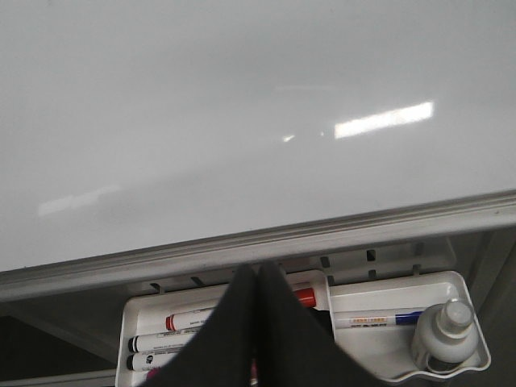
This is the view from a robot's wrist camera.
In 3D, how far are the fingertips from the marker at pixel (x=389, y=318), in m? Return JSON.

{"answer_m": 0.28}

